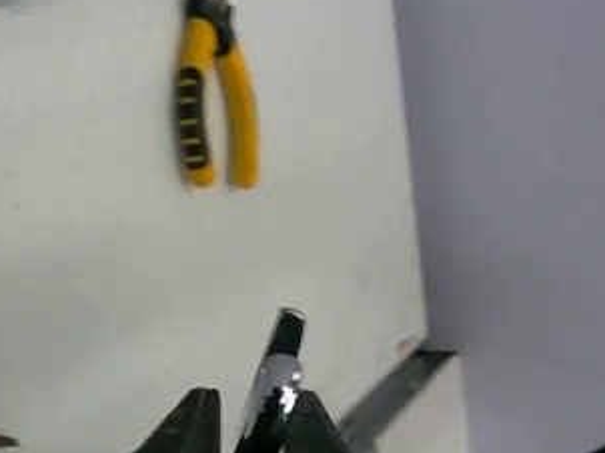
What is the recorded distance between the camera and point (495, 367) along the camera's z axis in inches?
28.61

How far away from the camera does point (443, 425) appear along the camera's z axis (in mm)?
715

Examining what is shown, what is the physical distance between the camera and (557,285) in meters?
0.685

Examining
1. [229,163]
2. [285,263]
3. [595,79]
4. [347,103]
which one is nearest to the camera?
[229,163]

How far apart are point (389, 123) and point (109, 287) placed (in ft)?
1.171

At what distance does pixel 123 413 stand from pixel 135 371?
2.1 cm

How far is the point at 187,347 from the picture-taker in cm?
39.8

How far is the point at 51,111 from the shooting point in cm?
32.7

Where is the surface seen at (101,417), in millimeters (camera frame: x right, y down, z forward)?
(-90, 85, 340)

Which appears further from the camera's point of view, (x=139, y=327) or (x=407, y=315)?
(x=407, y=315)

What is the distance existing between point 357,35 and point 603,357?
13.72 inches

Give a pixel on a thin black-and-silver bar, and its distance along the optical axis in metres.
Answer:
(277, 375), 0.134 metres

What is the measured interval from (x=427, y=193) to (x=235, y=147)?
1.041ft

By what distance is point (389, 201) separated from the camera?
0.647 m

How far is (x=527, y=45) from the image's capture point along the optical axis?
0.655 m

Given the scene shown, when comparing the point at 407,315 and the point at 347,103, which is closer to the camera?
the point at 347,103

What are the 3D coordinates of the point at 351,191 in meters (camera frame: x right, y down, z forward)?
(0.035, -0.024, 0.580)

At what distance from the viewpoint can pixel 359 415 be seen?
579mm
